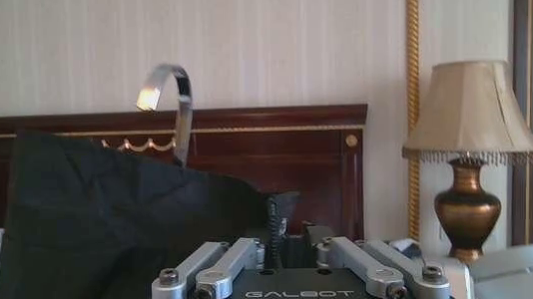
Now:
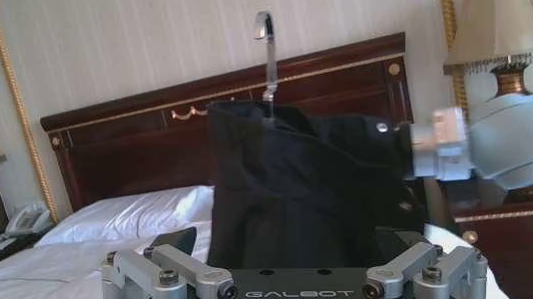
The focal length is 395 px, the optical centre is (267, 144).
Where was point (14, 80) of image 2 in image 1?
out of view
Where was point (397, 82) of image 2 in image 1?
[353, 155]
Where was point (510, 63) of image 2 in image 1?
[468, 157]
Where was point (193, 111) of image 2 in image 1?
[126, 144]
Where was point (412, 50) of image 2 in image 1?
[372, 124]
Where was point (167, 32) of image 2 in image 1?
[115, 53]
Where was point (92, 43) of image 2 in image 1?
[27, 48]
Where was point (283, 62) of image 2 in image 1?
[237, 110]
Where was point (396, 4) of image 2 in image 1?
[363, 74]
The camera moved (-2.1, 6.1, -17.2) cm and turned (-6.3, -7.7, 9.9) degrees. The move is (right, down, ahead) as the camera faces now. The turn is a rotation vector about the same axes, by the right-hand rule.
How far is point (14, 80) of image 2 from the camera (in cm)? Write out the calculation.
Same point in image 1: out of view, so can't triangulate
Estimated depth ≈ 226.2 cm
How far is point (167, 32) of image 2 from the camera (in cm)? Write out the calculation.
Same point in image 1: (115, 53)
Lens distortion: small
Corrected for the turn = (115, 53) rotated by (6.3, 7.7, -9.9) degrees = (153, 34)
Shift in x = 153 - 167 = -14 px
Pixels from centre = 153 - 267 = -114 px
Depth = (focal length * move right - pixels from centre * move ahead) / shift = (395 * (-2.1) - (-114) * (-17.2)) / (-14) = (-829.5 - 1960.8) / (-14) = -2790.3 / (-14) = 199.3 cm
